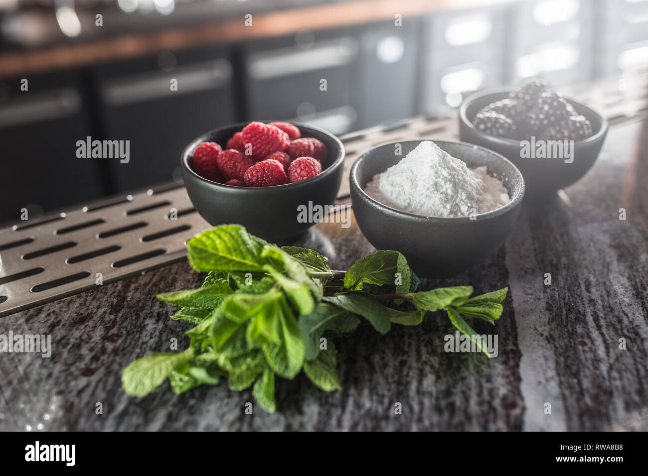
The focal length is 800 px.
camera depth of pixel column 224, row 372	0.401 metres
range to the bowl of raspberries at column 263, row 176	0.459 metres
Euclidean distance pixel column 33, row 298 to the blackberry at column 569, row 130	0.345 metres
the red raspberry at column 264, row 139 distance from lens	0.486 metres
